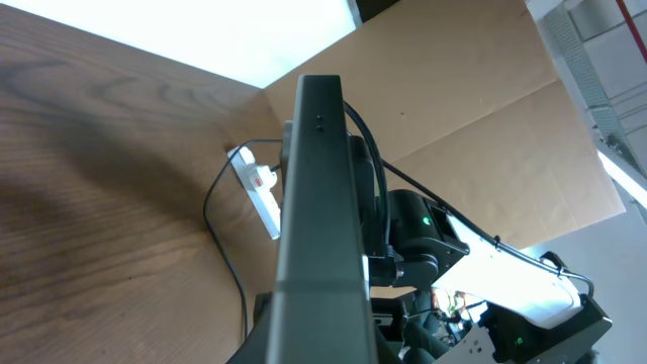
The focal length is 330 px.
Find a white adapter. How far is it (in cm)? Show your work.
Position in the image: (257, 177)
Edges: (250, 197), (274, 184)
Size in pixels = √((274 − 250)² + (197 − 184)²) = 27 px
True size ≈ 5.7 cm
Depth = focal length × true size ÷ size in pixels = 330 × 5.7 ÷ 27 = 69.7 cm
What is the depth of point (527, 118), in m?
0.886
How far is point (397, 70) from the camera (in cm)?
94.3
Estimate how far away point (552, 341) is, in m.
0.346
